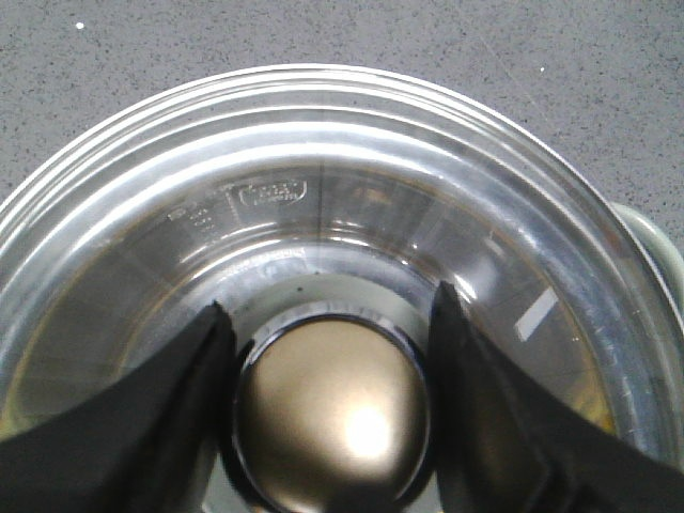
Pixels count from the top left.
Of pixel (301, 356) and pixel (239, 274), the camera is closer to pixel (301, 356).
Pixel (381, 359) lies at roughly 10.5 centimeters from the camera.
Measured from the camera, pixel (613, 170) is 35.1 centimeters away.
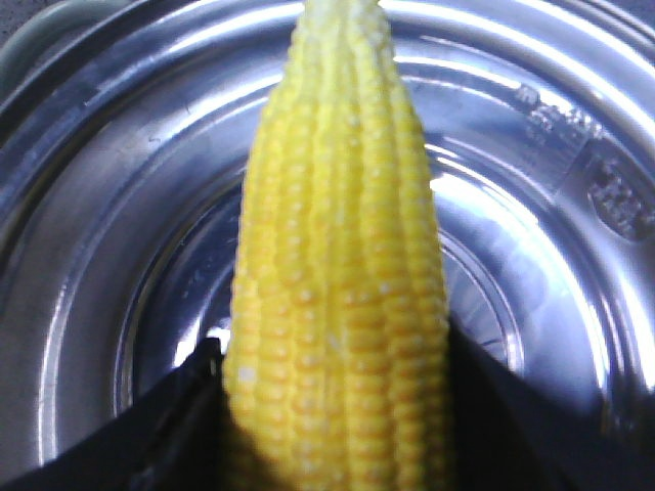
Of pixel (218, 42) and pixel (384, 201), the camera is closer to pixel (384, 201).
Pixel (115, 234) lies at roughly 18.2 centimeters from the camera.
Measured from the camera, pixel (322, 33) is 10.6 centimeters away.
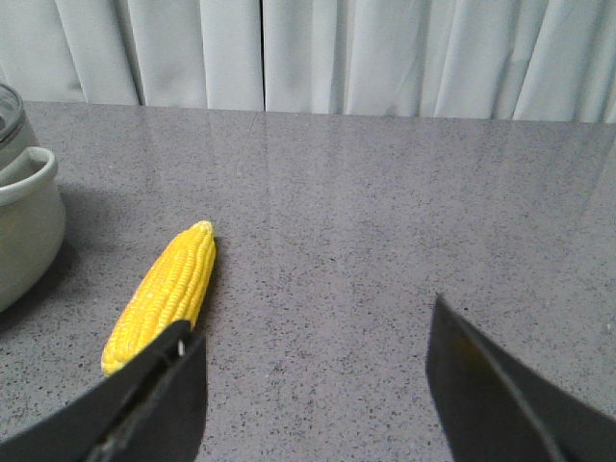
Of pixel (245, 217) and pixel (190, 416), the camera is closer to pixel (190, 416).
Pixel (586, 329) lies at roughly 39.1 centimeters from the camera.
Measured from the camera, pixel (326, 399) is 33.2 centimeters away.
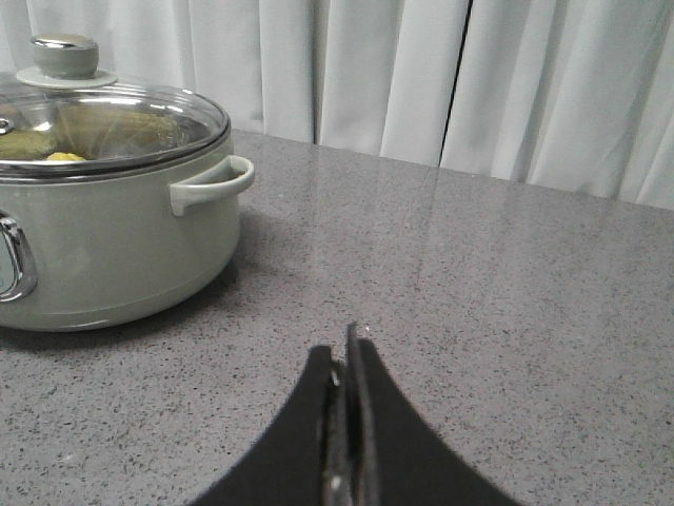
Of pixel (338, 347) and pixel (137, 218), the camera is closer to pixel (137, 218).
Pixel (263, 302) lies at roughly 45.2 centimeters from the camera.
Measured from the camera, pixel (210, 153) is 39.2 centimeters away.
